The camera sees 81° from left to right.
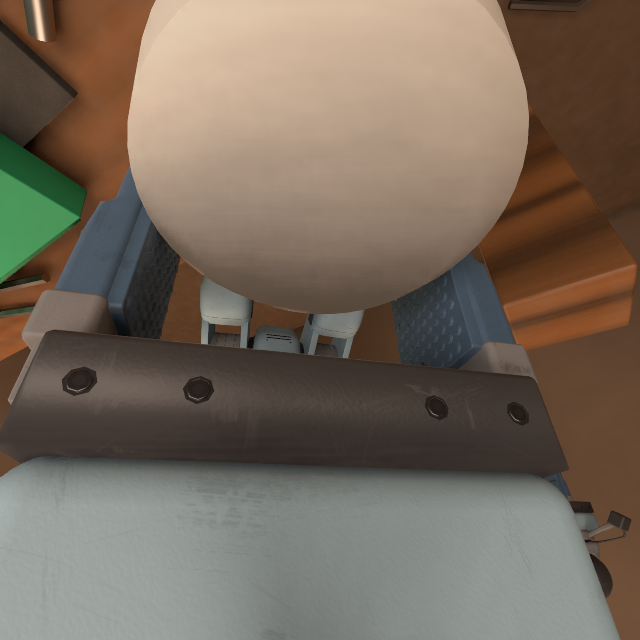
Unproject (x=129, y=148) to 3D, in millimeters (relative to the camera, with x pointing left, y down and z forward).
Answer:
(37, -34, 73)

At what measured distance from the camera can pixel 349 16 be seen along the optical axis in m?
0.053

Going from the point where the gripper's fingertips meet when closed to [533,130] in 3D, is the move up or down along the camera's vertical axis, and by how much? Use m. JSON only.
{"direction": "up", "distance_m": 0.093}

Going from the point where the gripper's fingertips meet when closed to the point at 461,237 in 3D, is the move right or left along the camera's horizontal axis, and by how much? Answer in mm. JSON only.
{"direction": "right", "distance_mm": 38}

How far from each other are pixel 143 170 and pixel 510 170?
7.4 centimetres

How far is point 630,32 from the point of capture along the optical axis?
104.8 centimetres

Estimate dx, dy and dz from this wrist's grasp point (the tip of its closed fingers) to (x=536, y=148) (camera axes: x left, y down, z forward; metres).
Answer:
(-0.143, -0.078, 0.108)

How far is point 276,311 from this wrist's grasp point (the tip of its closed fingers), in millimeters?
1991

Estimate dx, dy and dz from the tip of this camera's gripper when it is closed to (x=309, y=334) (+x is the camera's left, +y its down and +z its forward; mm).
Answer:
(25, 74, 997)

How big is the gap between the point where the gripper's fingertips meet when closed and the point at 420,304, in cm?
4.7

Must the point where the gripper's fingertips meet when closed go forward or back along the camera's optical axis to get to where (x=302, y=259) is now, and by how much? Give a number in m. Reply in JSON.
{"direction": "back", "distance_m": 0.041}

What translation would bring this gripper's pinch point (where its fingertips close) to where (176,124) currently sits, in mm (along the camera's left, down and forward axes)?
(18, -3, -64)

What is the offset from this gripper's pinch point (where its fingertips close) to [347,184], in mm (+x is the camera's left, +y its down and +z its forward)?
(-12, 5, -57)

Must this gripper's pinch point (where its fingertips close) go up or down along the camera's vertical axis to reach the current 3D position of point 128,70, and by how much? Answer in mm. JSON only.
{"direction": "up", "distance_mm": 216}

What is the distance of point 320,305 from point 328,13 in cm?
6.2

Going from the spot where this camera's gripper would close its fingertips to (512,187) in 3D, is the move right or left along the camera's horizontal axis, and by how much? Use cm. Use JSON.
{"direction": "right", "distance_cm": 4.9}

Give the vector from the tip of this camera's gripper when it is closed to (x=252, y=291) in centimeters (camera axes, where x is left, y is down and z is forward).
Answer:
(1.0, 2.3, -3.2)

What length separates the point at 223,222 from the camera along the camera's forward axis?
0.077 meters

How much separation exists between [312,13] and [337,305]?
62 mm

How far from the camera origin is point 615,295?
19.1cm
